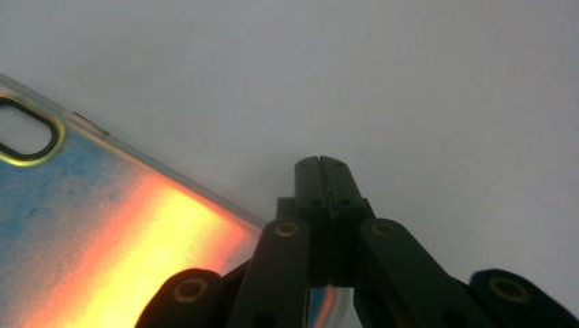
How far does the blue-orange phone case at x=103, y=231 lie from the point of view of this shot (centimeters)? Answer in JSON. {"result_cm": 10.0}
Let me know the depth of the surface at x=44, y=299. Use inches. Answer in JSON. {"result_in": 3.6}
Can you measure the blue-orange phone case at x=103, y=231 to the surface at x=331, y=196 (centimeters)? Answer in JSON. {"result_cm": 7.9}
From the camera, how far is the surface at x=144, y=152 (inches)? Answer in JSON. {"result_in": 4.4}
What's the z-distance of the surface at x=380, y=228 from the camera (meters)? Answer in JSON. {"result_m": 0.072}
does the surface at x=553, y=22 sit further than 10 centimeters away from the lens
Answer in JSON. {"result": true}
